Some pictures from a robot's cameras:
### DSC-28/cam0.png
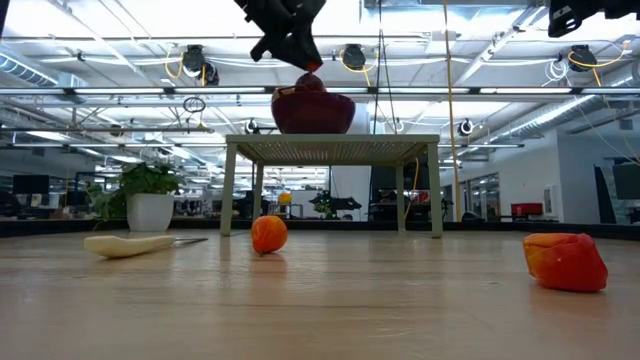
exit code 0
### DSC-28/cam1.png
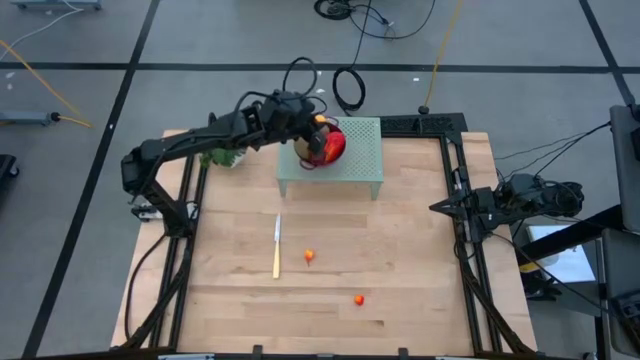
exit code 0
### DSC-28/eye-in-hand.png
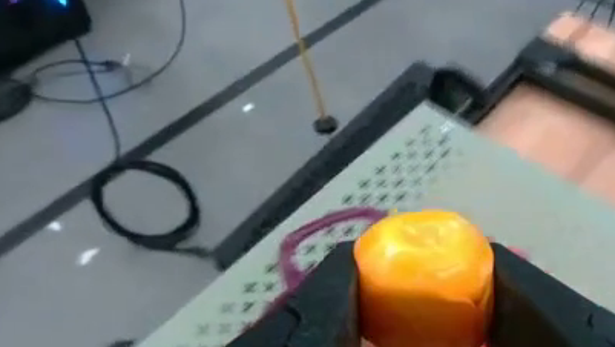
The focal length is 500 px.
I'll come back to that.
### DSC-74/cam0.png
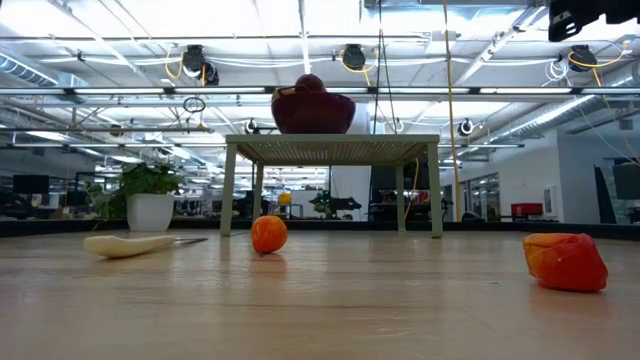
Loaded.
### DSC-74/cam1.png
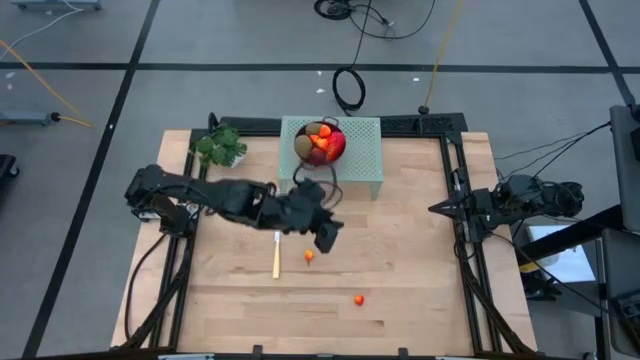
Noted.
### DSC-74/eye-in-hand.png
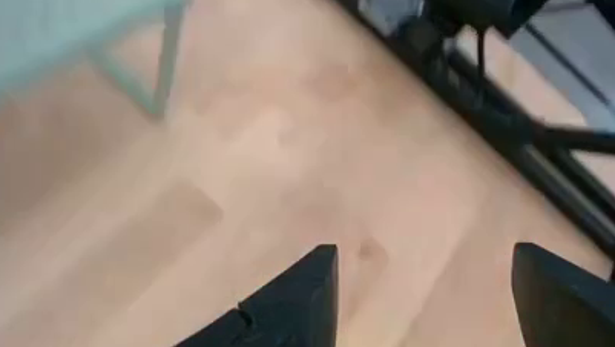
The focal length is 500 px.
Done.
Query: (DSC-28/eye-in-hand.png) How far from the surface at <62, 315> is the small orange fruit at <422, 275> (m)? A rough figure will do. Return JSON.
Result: {"value_m": 1.50}
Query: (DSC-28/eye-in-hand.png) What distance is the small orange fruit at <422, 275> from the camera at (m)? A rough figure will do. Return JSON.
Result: {"value_m": 0.08}
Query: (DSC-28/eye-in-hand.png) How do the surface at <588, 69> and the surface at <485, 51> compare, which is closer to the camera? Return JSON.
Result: {"value": "surface at <588, 69>"}
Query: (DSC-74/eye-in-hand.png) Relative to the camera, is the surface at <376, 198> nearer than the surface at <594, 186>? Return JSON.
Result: {"value": true}
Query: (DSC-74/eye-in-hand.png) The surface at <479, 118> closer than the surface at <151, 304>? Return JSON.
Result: {"value": false}
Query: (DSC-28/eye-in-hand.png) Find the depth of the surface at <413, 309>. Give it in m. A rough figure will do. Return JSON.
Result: {"value_m": 0.08}
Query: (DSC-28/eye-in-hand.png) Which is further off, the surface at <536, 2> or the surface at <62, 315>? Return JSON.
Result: {"value": "surface at <536, 2>"}
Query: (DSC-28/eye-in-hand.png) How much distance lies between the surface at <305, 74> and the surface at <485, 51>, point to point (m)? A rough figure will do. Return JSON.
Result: {"value_m": 0.70}
